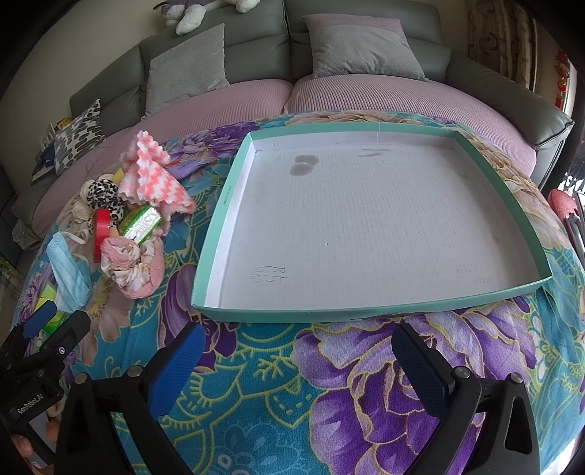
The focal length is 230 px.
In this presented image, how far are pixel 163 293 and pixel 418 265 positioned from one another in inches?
8.50

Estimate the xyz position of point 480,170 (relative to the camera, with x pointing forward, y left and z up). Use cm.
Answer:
(18.9, -22.3, 10.6)

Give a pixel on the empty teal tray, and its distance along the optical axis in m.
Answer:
(365, 223), 0.183 m

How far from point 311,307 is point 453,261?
0.398 ft

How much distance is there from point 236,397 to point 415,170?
0.272m

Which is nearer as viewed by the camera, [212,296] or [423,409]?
[423,409]

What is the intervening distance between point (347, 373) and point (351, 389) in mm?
11

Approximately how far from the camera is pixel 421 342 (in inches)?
3.22

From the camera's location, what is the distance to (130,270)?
0.151m

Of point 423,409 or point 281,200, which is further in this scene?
point 281,200

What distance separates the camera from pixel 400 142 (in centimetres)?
24.3

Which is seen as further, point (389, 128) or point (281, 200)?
point (389, 128)

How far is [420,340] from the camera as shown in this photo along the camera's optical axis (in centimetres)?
8.3

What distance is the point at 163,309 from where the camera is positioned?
16.9 centimetres

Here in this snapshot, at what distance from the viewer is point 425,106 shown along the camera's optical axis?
1.183 ft

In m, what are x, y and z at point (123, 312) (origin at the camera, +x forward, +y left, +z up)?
(0.168, 0.169, -0.053)

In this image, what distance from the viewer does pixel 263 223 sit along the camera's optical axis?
0.200 metres

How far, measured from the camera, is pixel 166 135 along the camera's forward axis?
1.391 feet
